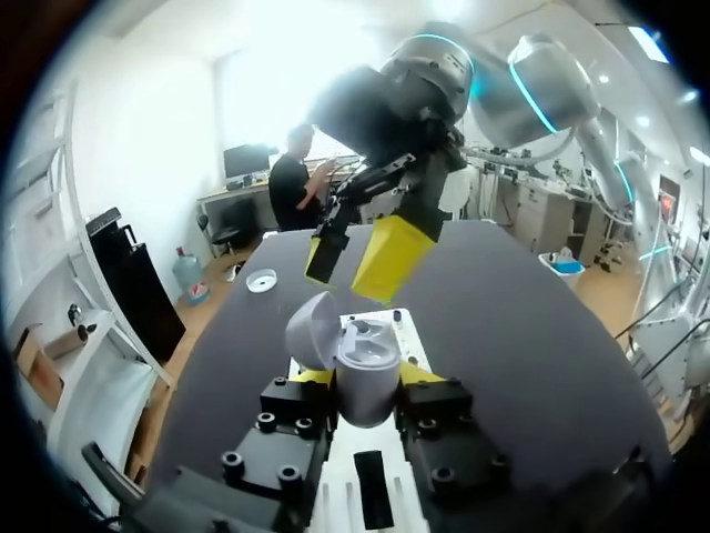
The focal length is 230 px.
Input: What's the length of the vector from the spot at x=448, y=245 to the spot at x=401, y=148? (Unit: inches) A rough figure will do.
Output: 16 inches
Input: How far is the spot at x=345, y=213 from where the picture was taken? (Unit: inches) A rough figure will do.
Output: 8 inches
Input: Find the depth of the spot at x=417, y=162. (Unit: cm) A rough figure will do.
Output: 13 centimeters
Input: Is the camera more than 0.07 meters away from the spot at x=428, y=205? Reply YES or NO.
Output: YES
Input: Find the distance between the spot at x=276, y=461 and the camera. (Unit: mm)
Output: 46 millimeters
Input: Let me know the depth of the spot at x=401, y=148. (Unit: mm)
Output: 144 millimeters
